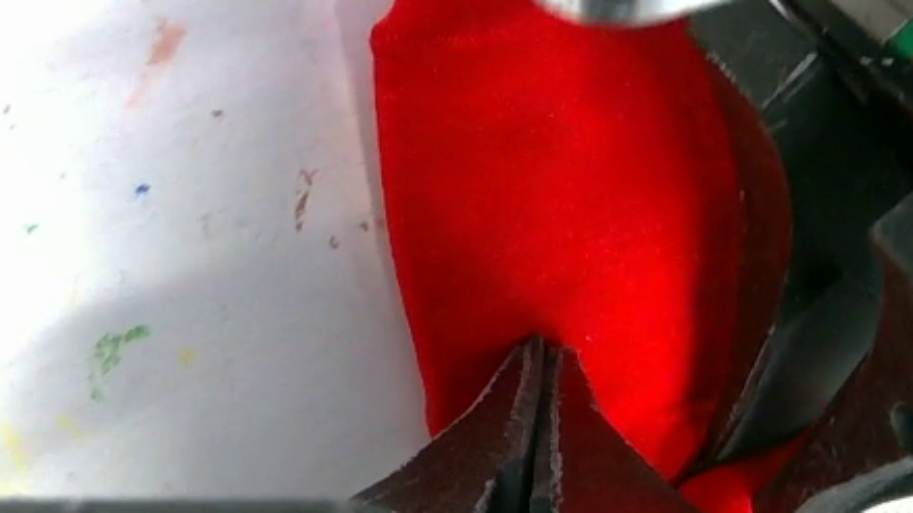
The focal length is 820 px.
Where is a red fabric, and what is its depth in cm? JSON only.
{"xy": [570, 165], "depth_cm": 14.4}
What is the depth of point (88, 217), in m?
0.100
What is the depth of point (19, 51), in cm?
9.1
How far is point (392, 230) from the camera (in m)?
0.127
